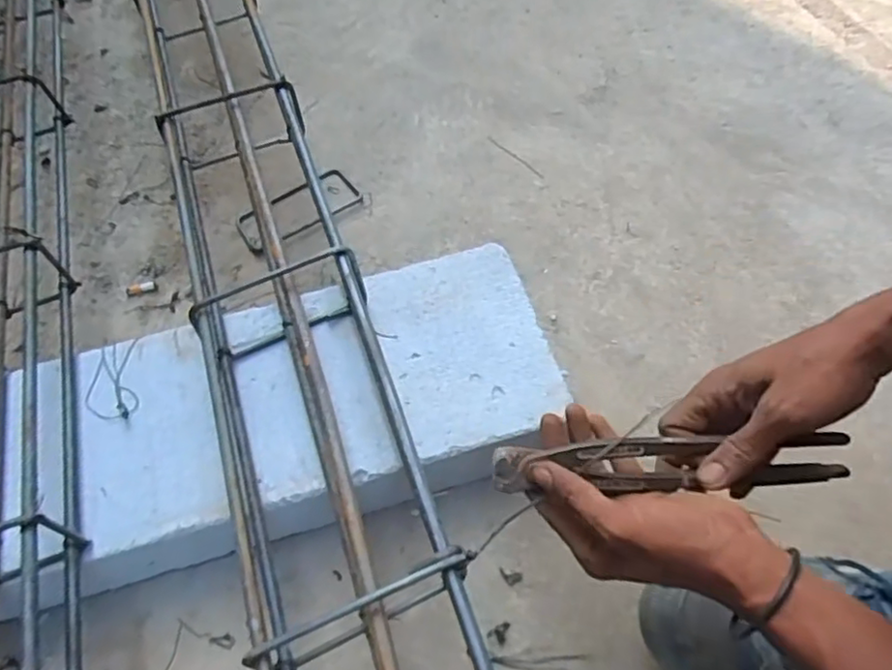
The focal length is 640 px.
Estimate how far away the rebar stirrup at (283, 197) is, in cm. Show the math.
Opposite edges: (242, 239), (352, 184)
Real span: about 14.7 cm
Span in the image = sqrt((352 - 242)^2 + (239 - 184)^2) = 123 px
Depth = focal length * real span / span in the image = 640 * 14.7 / 123 = 76.5 cm
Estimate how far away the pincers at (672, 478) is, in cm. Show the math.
Opposite edges: (492, 463), (849, 443)
Real span: about 22.7 cm
Span in the image = sqrt((849 - 492)^2 + (463 - 443)^2) = 358 px
Depth = focal length * real span / span in the image = 640 * 22.7 / 358 = 40.6 cm
